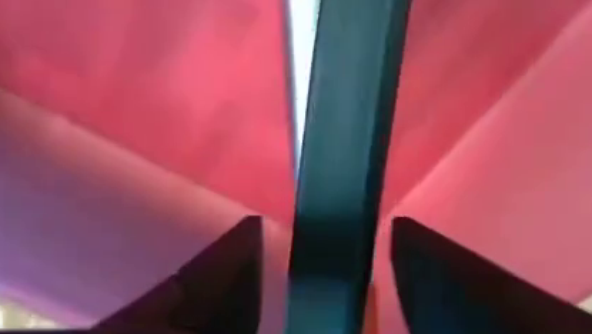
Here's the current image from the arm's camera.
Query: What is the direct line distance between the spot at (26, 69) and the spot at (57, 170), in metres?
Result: 0.038
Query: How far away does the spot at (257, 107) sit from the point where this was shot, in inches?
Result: 6.2
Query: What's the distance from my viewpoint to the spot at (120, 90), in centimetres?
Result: 16.2
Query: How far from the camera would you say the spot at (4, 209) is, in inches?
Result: 5.8
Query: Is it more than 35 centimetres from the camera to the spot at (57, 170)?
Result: No
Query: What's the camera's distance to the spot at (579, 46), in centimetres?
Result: 12.6
